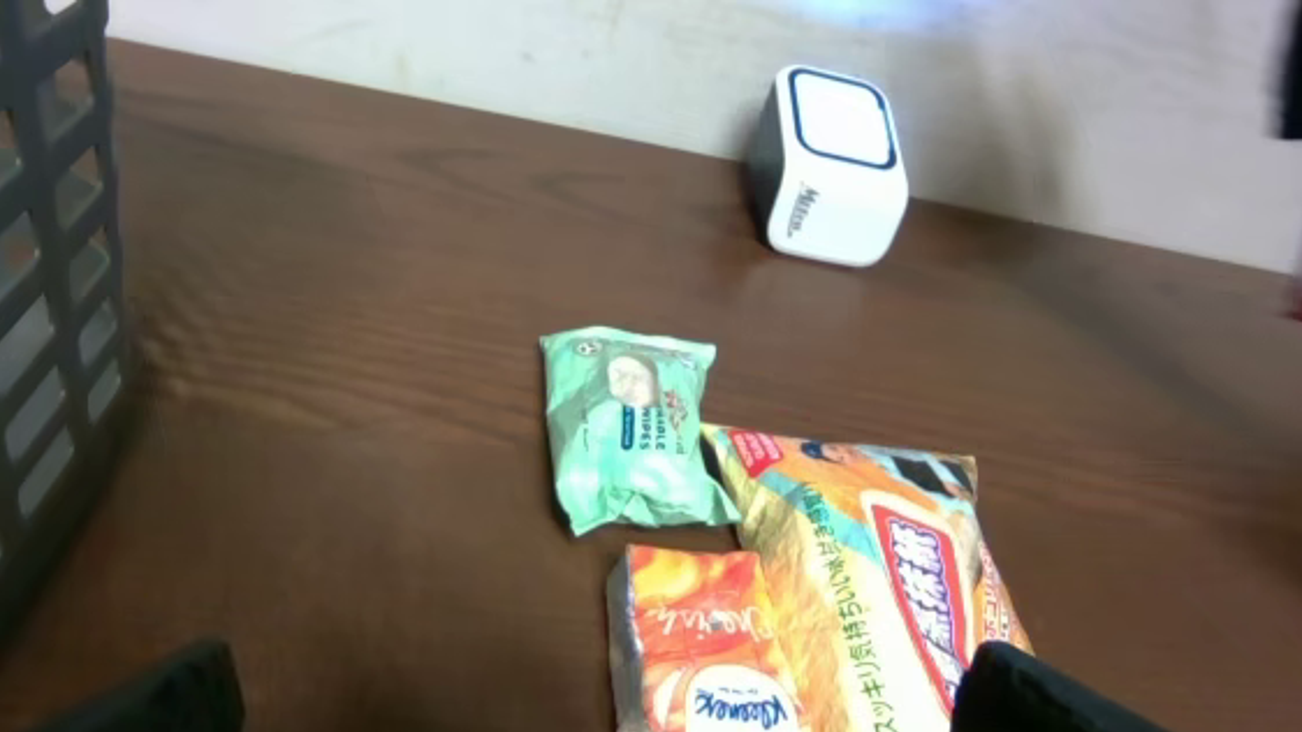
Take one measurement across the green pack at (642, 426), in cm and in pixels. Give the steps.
Physical size ~ 6.2 cm
Edge pixels: (549, 437), (699, 420)
Size in pixels = sqrt((699 - 549)**2 + (437 - 420)**2) = 151 px
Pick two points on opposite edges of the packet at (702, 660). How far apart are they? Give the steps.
Physical size ~ 5.6 cm
Edge pixels: (610, 664), (784, 658)
Size in pixels = sqrt((784 - 610)**2 + (664 - 658)**2) = 174 px
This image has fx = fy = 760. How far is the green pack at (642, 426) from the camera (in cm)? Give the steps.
Depth = focal length * physical size / size in pixels = 760 * 6.2 / 151 = 31.2 cm
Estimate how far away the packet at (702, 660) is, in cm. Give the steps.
Depth = focal length * physical size / size in pixels = 760 * 5.6 / 174 = 24.5 cm
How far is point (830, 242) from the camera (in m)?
0.49
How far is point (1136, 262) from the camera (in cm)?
65.4
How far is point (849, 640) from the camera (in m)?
0.23
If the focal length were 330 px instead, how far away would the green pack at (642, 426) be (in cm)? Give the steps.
Depth = focal length * physical size / size in pixels = 330 * 6.2 / 151 = 13.5 cm
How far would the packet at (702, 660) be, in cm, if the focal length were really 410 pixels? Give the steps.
Depth = focal length * physical size / size in pixels = 410 * 5.6 / 174 = 13.2 cm
